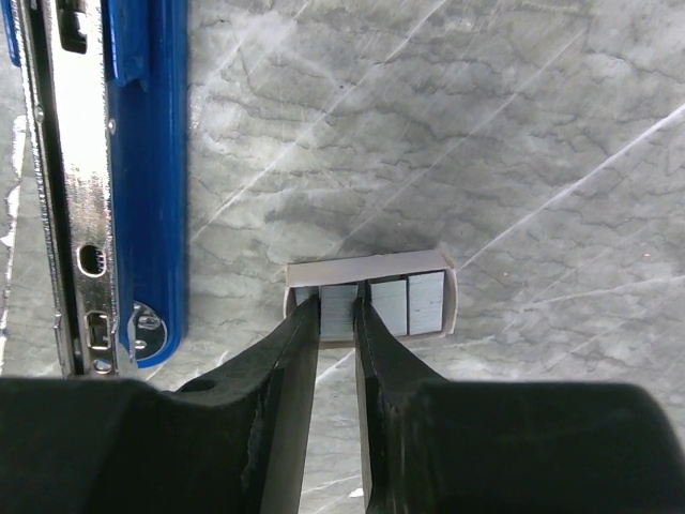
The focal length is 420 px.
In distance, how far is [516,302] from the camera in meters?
0.167

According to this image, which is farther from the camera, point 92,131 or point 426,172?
point 426,172

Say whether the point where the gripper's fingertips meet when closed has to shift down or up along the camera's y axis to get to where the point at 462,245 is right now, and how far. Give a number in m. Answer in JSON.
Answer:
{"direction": "up", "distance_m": 0.022}

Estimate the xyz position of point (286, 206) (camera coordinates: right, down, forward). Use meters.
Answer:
(-0.021, -0.016, 0.136)

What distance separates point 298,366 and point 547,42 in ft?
0.364

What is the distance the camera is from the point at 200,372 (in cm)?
17.0

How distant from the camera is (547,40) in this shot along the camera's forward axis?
0.118 meters

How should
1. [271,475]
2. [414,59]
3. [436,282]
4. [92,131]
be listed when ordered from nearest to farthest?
[271,475] → [92,131] → [414,59] → [436,282]

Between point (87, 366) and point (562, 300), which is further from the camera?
point (562, 300)

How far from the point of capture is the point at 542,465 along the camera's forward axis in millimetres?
30

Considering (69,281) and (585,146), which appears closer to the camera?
(69,281)

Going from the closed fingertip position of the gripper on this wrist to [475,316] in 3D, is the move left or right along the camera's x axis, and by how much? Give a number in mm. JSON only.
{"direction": "right", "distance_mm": 56}

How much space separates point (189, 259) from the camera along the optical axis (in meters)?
0.143

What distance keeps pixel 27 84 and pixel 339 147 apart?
76 millimetres

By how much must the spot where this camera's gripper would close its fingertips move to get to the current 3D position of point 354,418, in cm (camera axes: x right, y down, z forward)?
(0.7, 5.7, 4.5)

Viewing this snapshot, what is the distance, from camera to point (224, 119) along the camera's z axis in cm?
12.0

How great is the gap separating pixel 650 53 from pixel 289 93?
4.18 inches

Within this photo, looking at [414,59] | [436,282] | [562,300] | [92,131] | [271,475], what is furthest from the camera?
[562,300]

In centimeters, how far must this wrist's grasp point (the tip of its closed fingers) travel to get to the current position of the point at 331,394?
5.5

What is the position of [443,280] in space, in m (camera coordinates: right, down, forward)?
(0.032, 0.009, 0.147)

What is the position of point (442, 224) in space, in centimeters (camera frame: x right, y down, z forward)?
(3.2, -1.1, 14.5)

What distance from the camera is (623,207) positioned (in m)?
0.149

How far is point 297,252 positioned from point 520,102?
8.5 centimetres

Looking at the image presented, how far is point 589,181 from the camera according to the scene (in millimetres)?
142

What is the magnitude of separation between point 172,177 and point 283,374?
0.072 meters

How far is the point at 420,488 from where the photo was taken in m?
0.031

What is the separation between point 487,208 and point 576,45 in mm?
53
